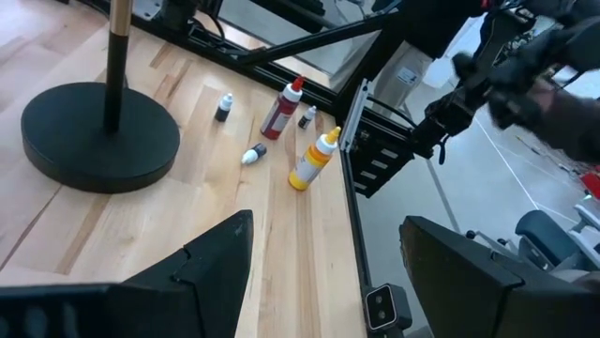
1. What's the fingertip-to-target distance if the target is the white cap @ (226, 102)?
15.5 inches
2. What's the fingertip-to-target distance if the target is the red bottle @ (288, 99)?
14.9 inches
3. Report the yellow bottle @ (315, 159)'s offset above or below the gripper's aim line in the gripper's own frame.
2.9 inches down
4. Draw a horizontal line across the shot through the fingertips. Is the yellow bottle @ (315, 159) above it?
yes
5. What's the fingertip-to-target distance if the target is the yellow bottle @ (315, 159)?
12.6 inches
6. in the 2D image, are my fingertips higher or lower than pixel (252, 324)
higher
